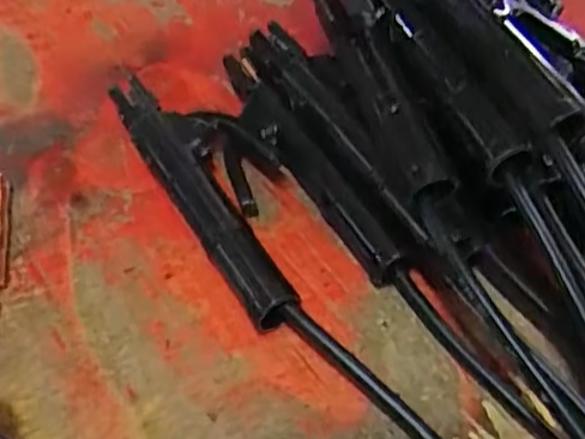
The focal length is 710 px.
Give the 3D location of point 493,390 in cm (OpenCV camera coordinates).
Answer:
(10.7, 9.1, 37.3)

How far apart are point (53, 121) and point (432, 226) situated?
261 mm

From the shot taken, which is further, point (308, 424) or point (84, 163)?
point (84, 163)

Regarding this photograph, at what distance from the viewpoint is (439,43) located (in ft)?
1.306

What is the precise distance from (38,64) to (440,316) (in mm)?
323

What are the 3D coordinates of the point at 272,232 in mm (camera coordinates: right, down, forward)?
(-12, 7, 420)

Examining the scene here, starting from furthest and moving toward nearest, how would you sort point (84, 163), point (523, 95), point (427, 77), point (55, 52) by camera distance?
1. point (55, 52)
2. point (84, 163)
3. point (427, 77)
4. point (523, 95)

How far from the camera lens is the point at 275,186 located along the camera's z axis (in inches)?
17.39

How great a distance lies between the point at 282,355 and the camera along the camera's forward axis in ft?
1.240

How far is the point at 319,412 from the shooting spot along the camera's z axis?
36.2cm

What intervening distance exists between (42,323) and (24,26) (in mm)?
239

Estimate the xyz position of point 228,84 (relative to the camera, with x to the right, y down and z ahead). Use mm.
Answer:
(-44, -92, 487)

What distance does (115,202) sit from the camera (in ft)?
1.416

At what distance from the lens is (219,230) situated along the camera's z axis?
395 millimetres

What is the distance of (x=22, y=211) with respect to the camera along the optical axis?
1.391 ft

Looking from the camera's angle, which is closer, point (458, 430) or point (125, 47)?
point (458, 430)

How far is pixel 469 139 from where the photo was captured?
360 millimetres

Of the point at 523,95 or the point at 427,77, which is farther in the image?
the point at 427,77

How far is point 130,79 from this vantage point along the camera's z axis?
0.462 m

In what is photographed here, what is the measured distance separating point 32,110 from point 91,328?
16.8 cm

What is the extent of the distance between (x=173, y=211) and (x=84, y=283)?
65 mm

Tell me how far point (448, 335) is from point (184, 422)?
0.150 m

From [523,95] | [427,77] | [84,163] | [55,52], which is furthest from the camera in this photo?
[55,52]
